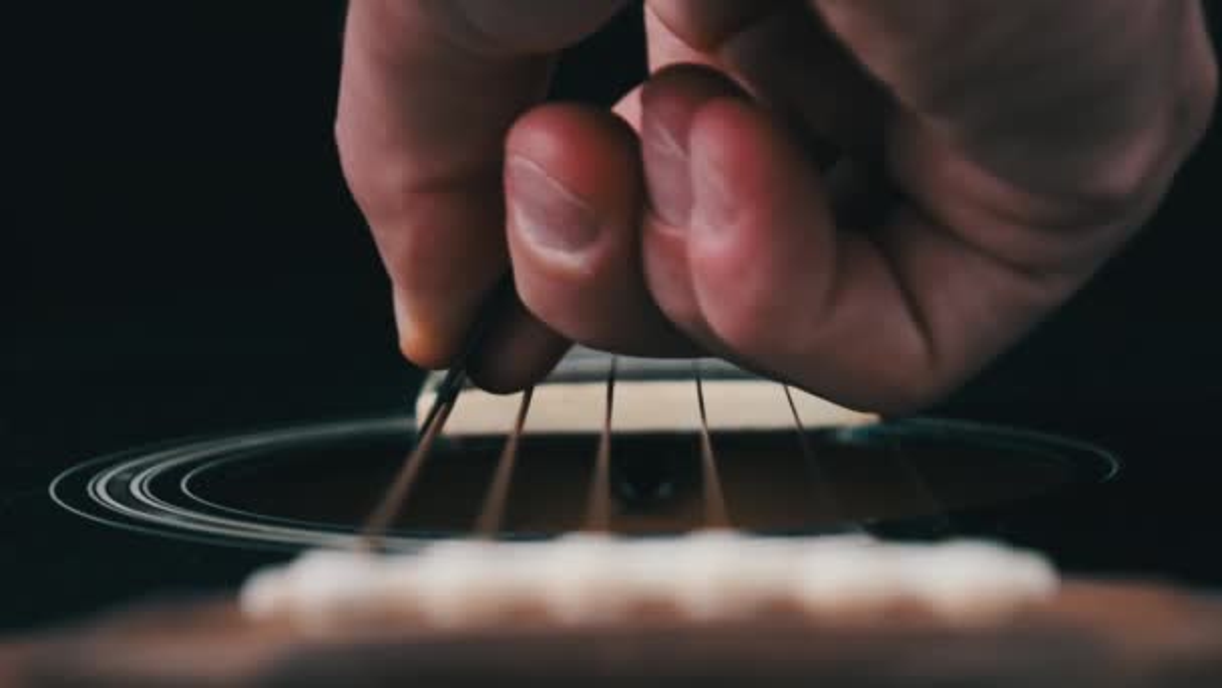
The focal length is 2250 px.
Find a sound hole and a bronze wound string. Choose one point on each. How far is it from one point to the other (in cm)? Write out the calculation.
Sound hole: at (658, 481), depth ≈ 24.4 cm
Bronze wound string: at (603, 465), depth ≈ 22.5 cm
Difference in the image plane ≈ 0.6 cm
Depth difference = 24.4 - 22.5 = 1.9 cm
Straight-line distance = √(difference in the image plane² + depth difference²) = √(0.6² + 1.9²) = 2.0 cm
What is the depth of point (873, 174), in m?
0.245
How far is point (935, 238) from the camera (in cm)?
22.7
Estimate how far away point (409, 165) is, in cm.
23.8
